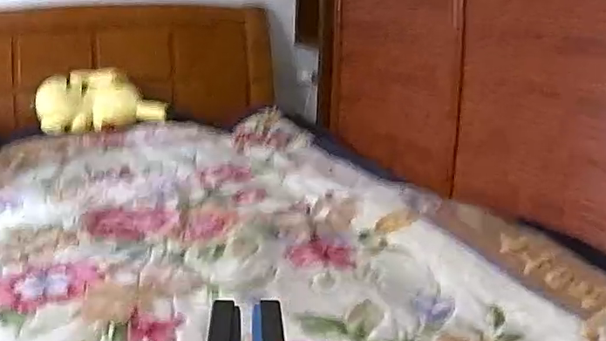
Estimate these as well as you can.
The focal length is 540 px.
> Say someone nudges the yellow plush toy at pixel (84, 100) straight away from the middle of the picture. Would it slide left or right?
left
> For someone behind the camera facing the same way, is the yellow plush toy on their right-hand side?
no
